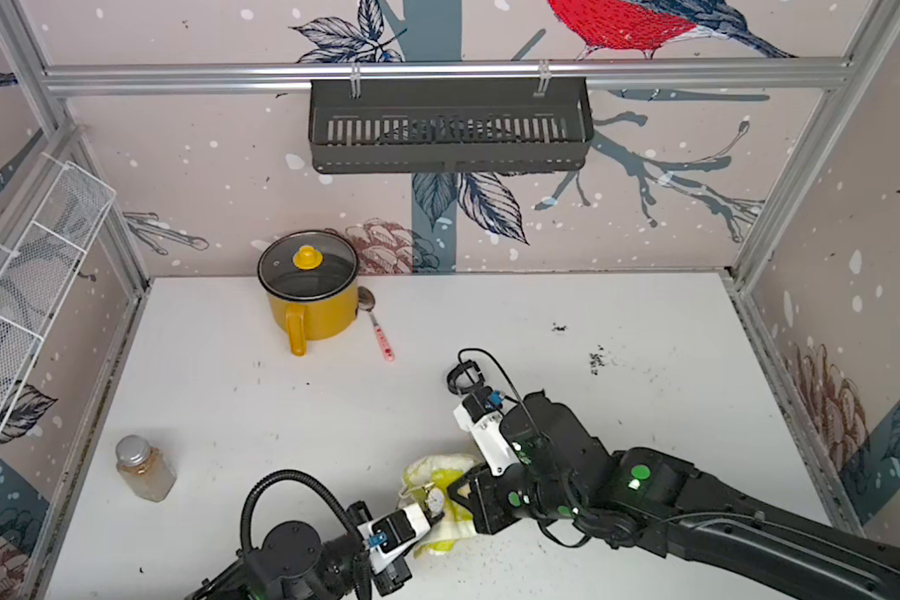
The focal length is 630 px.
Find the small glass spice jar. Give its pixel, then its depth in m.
(144, 466), 0.881 m
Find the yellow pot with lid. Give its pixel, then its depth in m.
(310, 289), 1.050 m
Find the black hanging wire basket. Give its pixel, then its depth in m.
(541, 123), 0.953 m
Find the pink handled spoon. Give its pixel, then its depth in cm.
(367, 298), 118.5 cm
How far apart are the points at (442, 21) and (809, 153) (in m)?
0.63
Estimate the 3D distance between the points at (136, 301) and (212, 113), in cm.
44.5
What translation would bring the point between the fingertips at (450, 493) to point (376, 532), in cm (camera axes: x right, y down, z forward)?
-8.1, 0.2, -13.8
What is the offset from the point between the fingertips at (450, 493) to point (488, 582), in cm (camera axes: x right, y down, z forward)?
5.9, 14.6, 10.2
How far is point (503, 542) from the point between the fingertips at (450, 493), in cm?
18.9
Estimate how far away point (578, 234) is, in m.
1.21
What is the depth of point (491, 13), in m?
0.90
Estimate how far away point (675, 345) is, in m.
1.13
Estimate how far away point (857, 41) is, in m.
0.91
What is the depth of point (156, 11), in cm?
89.9
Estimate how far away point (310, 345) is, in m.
1.09
